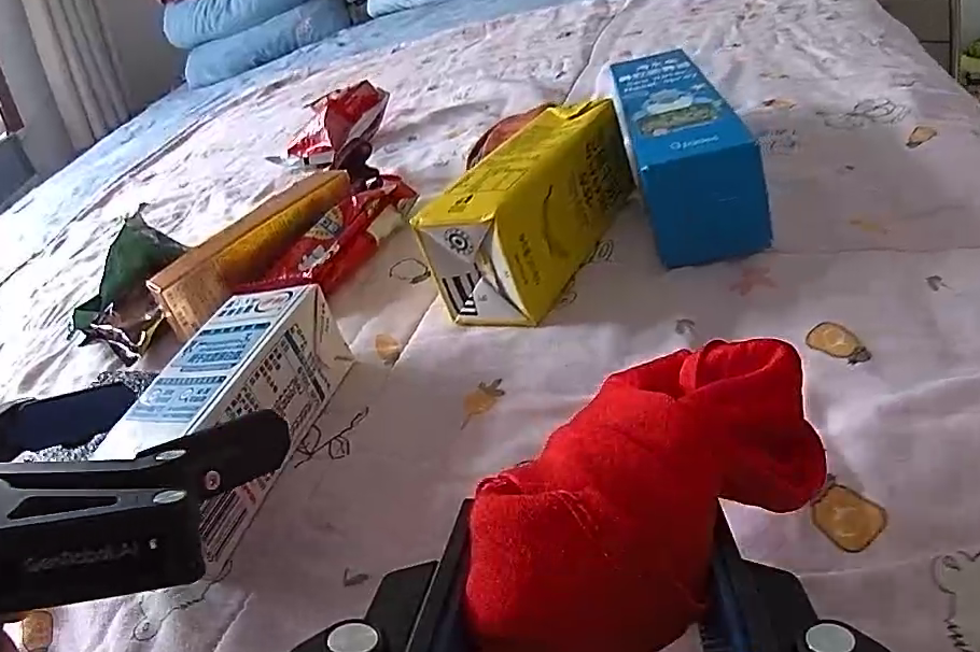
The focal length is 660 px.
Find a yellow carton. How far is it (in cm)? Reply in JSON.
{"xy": [511, 232], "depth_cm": 22.3}
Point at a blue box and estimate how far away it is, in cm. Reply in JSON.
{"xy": [690, 145], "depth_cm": 23.6}
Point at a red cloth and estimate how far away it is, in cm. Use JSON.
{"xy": [595, 534], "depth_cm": 9.6}
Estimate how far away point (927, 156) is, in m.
0.298
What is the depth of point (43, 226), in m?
0.797
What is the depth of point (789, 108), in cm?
37.8
